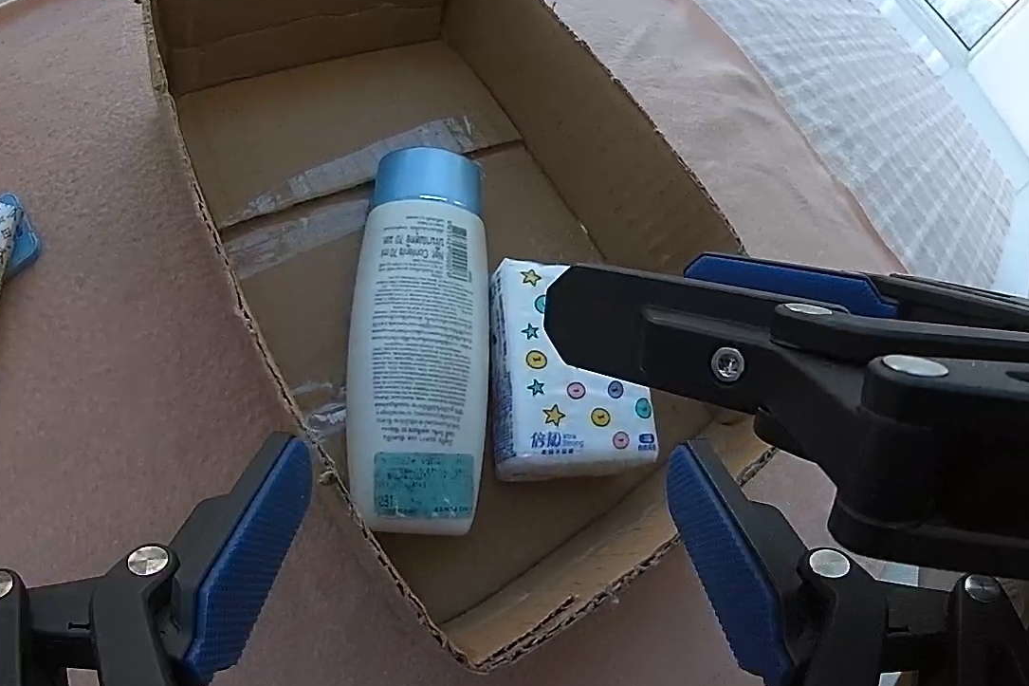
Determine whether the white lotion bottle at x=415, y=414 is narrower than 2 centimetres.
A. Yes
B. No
B
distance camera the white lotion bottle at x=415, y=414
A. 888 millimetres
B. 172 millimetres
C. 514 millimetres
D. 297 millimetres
B
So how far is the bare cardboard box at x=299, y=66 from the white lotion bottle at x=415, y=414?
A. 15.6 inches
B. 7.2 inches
B
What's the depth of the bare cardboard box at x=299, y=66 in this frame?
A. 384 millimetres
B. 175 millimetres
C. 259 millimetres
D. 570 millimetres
C
